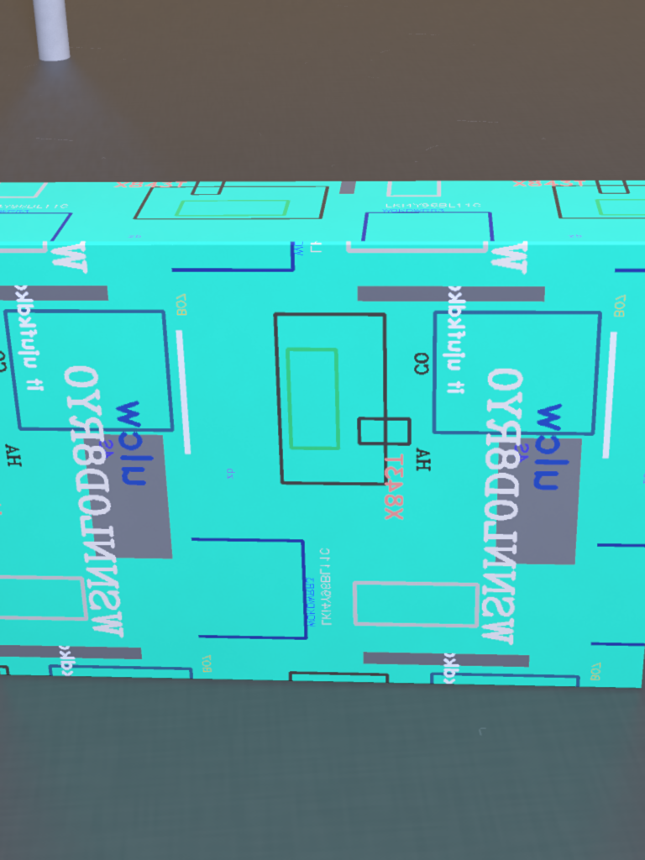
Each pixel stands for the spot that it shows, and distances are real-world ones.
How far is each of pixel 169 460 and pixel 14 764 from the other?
107 mm

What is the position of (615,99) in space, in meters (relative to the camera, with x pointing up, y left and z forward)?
(0.261, -0.231, 1.201)

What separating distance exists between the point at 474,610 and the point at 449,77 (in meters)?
0.863

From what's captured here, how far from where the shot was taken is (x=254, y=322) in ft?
1.496

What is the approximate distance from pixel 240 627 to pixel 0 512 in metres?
0.087

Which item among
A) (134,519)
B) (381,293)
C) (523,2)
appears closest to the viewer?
(381,293)

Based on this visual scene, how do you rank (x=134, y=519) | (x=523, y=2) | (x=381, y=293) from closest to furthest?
(x=381, y=293) < (x=134, y=519) < (x=523, y=2)

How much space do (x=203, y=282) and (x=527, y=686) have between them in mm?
175

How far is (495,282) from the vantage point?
17.52 inches

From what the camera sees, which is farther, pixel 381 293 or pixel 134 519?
pixel 134 519

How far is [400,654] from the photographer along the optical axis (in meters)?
0.505

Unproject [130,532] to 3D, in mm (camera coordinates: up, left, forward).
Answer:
(-33, 62, 492)

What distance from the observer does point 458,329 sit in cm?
45.2

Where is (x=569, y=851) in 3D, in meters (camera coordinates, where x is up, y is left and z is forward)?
(-0.121, -0.071, 0.437)

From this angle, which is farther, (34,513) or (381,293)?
(34,513)

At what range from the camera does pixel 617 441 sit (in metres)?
0.465

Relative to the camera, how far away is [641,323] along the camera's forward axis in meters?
0.448

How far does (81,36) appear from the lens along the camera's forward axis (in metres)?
1.468

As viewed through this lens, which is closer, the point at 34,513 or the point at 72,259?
the point at 72,259

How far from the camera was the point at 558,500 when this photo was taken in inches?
18.72

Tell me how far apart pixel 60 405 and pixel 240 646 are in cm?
10.3

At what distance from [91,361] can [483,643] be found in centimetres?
15.8

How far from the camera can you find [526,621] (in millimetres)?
496
